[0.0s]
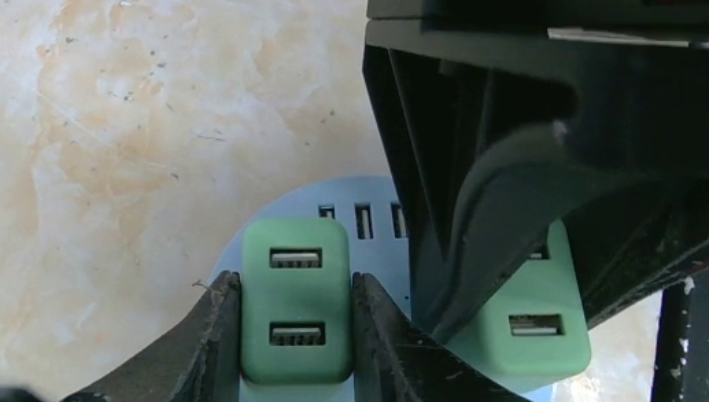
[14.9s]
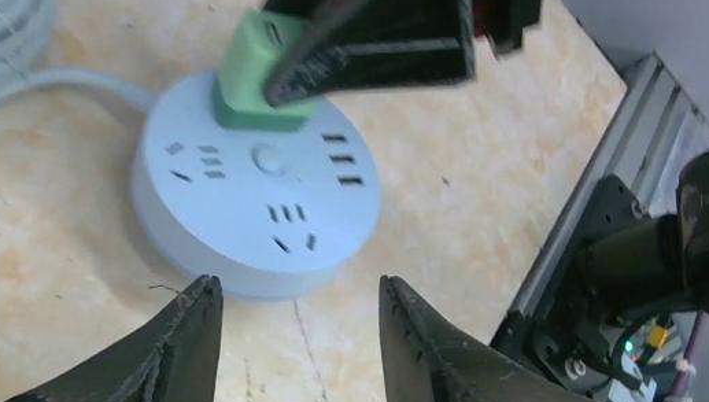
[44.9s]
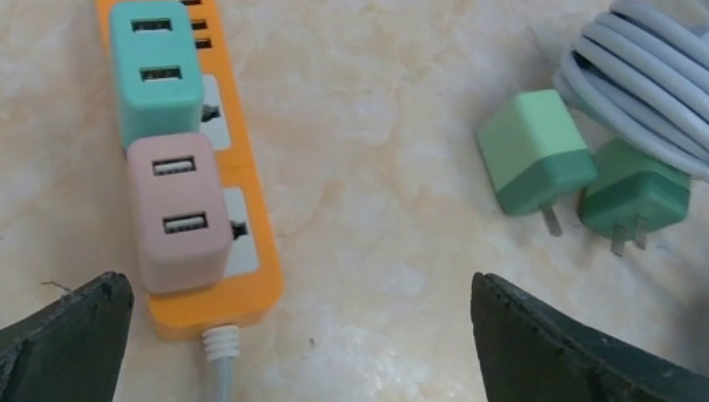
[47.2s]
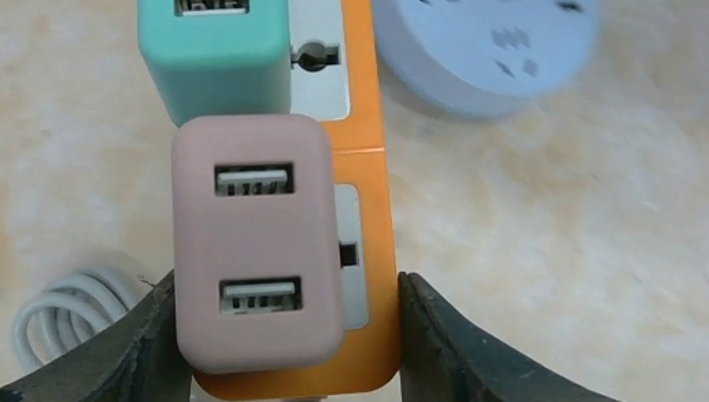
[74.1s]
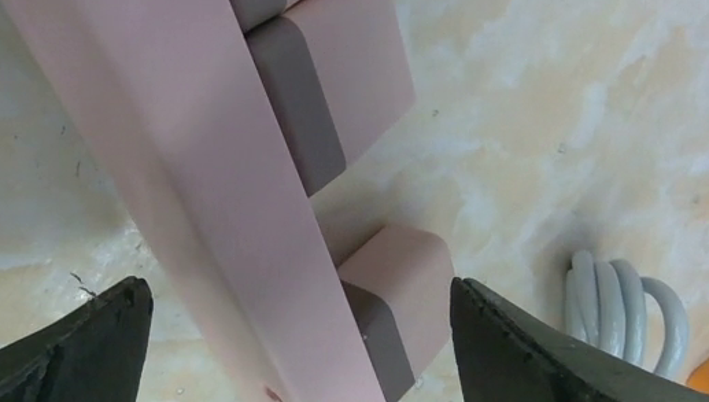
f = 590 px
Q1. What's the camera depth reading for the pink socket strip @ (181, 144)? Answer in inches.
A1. 4.4 inches

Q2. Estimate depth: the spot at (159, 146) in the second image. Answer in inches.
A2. 9.1 inches

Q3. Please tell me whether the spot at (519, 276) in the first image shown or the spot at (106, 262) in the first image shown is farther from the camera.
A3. the spot at (106, 262) in the first image shown

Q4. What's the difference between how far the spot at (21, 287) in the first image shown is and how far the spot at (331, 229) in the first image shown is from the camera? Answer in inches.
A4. 2.2 inches

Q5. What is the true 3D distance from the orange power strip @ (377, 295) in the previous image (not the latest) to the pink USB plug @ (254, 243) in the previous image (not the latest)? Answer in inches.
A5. 2.1 inches

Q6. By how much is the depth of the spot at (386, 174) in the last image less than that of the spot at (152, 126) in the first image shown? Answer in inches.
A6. 1.4 inches

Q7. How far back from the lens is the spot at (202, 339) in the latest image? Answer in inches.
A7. 7.4 inches

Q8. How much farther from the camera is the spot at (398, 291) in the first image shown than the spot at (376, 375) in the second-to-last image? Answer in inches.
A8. 1.8 inches

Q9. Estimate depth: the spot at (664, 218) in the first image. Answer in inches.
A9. 4.7 inches

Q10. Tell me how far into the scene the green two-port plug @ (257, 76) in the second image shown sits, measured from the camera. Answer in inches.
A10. 9.1 inches

